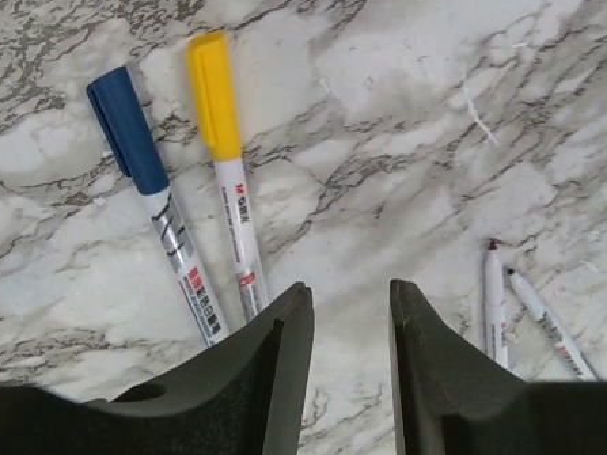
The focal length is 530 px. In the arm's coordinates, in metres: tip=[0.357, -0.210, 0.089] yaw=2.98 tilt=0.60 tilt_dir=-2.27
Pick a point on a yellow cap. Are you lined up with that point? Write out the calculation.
Yellow cap: pixel (205, 52)
Spot straight below the gripper: (296, 210)
Gap right in the picture ≈ -0.028 m
Gap up in the picture ≈ 0.062 m
Picture right, in the arm's axes = (cos(yaw), sin(yaw)) = (cos(2.98), sin(2.98)) = (-0.987, 0.161)
Picture up, in the arm's axes = (-sin(yaw), cos(yaw)) = (-0.161, -0.987)
Move = gap right × picture right + gap up × picture up = -0.028 × (-0.987, 0.161) + 0.062 × (-0.161, -0.987) = (0.018, -0.066) m
New position = tip + move = (0.357, -0.210) + (0.018, -0.066) = (0.375, -0.276) m
Length of the move = √(0.018² + (-0.066)²) = 0.068 m
Lined up (within 0.02 m)? 0.068 ≥ 0.02, so no
